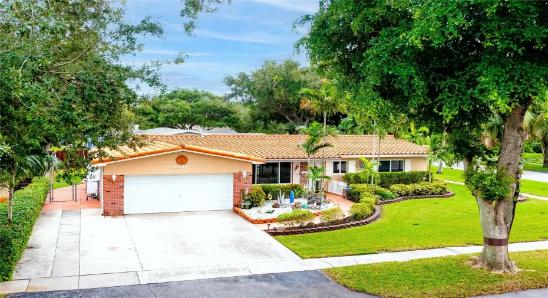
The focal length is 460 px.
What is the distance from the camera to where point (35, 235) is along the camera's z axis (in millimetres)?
16234

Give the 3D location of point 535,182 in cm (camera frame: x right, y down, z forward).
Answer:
(1886, 238, 3331)

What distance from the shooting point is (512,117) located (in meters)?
12.4

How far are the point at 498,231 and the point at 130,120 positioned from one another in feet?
33.9

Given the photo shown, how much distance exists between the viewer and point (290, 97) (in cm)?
5106

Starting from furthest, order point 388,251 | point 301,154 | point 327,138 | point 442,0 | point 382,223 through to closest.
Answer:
point 327,138 → point 301,154 → point 382,223 → point 388,251 → point 442,0

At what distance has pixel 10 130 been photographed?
9.06 m

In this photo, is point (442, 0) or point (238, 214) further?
point (238, 214)

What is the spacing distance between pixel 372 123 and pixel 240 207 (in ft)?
29.6

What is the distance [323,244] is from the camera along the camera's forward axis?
15.7 m

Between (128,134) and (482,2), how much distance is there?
8.74 meters

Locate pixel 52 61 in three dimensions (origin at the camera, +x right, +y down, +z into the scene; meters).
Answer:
(-4.71, -1.85, 9.79)

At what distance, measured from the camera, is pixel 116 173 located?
19703 mm

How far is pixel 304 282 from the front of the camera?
1193 cm

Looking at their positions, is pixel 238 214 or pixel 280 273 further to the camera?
pixel 238 214

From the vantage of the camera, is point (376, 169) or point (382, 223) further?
point (376, 169)

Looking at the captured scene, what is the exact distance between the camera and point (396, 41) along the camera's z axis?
11109mm

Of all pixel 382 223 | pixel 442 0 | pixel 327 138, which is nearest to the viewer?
pixel 442 0

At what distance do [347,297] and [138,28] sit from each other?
335 inches

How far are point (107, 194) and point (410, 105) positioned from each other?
1339cm

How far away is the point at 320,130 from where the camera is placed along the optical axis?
2353cm

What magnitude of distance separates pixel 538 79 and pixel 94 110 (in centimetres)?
1023

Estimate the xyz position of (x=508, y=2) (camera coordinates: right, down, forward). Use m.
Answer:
(5.09, -3.19, 10.04)
